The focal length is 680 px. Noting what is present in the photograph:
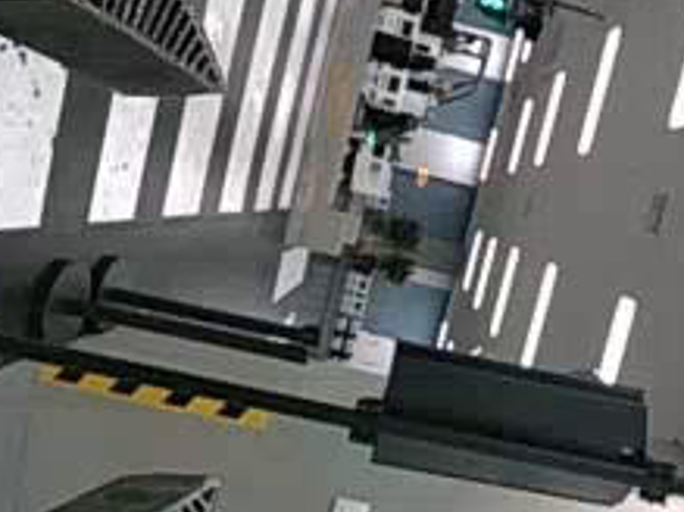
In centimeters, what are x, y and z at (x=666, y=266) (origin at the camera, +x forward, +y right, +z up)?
(360.3, 184.6, -5.7)

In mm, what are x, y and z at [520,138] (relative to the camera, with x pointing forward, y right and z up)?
(9241, 2490, 1645)

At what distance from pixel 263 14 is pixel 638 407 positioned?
3096 millimetres

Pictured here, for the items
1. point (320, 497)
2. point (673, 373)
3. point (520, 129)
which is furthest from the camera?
point (520, 129)

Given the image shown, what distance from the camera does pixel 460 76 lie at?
33.061 ft

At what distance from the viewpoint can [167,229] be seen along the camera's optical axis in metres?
3.270

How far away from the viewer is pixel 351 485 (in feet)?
7.706

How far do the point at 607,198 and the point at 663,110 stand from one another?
94.8cm

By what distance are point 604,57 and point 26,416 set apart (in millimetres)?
5576

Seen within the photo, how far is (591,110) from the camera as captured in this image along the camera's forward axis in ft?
19.759

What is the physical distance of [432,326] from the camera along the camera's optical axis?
10.929 meters

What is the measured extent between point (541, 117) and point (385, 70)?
202.8cm

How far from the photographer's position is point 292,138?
18.041 ft

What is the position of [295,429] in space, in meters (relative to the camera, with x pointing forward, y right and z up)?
(2.353, -0.151, -0.594)

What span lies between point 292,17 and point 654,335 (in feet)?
9.940

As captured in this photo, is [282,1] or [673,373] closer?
[673,373]

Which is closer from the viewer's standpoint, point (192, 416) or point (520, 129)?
point (192, 416)

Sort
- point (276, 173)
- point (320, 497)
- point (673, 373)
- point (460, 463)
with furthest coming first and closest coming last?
point (276, 173) > point (673, 373) > point (320, 497) > point (460, 463)

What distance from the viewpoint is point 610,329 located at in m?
4.244

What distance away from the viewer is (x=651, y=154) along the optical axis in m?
4.257

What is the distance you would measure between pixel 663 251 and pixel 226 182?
2.542 meters

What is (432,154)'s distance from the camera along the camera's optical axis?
418.17 inches
